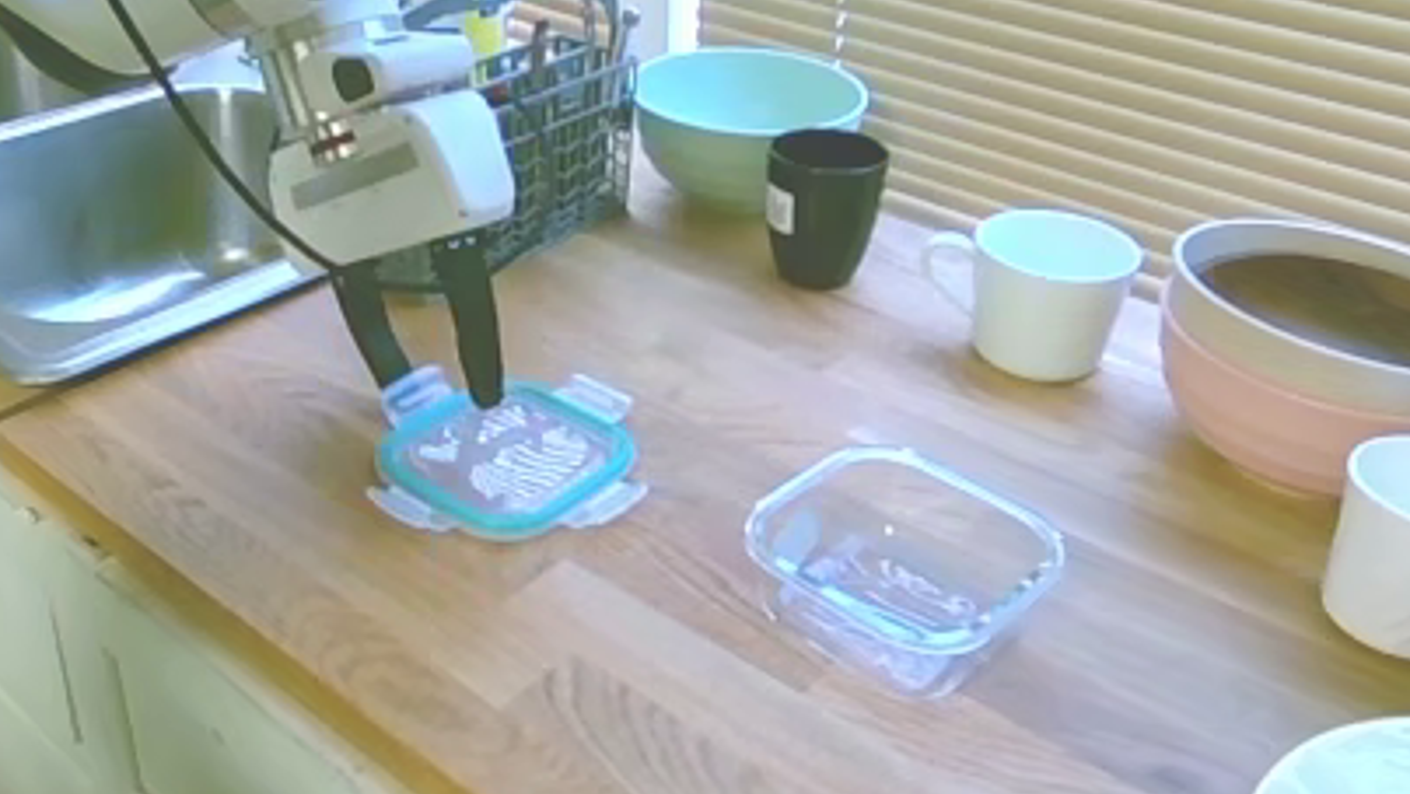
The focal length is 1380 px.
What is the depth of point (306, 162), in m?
0.818
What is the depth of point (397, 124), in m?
0.729
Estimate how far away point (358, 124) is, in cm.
74.4
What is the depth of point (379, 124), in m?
0.734
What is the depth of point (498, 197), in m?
0.725
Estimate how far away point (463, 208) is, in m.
0.715
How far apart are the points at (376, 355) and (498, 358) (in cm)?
10.0
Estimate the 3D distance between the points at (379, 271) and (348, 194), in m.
0.064
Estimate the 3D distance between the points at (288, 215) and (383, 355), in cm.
10.7
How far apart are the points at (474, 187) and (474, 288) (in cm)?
6.9
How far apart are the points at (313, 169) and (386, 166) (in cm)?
7.8
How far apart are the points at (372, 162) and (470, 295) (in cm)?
9.3
